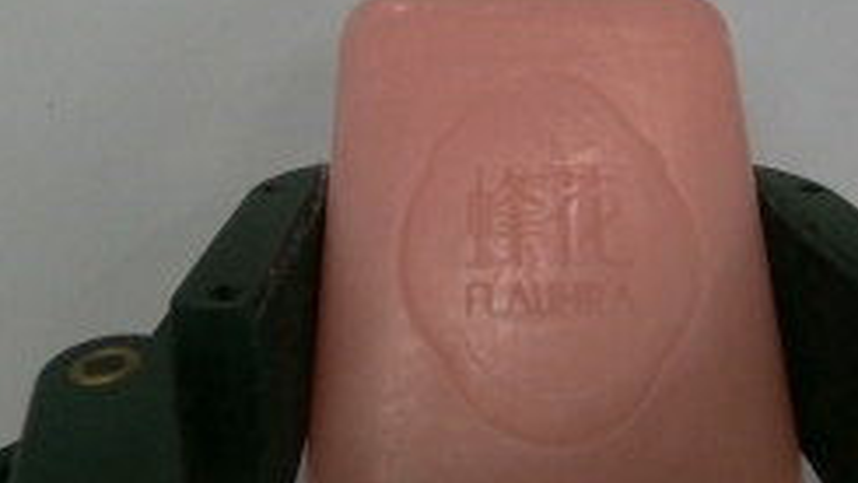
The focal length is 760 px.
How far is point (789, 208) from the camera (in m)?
0.08
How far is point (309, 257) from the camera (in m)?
0.08
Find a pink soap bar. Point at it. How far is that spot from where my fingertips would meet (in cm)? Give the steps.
Where the fingertips would meet: at (516, 229), depth ≈ 11.4 cm
Pink soap bar: at (551, 442), depth ≈ 6.8 cm
Ahead = object depth − fingertip depth = 6.8 − 11.4 = -4.6 cm
Right of the fingertips ≈ -0.1 cm
Down from the fingertips ≈ 1.6 cm
Straight-line distance = √(ahead² + right² + down²) = √((-4.6)² + (-0.1)² + 1.6²) = 4.9 cm
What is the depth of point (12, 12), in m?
0.14
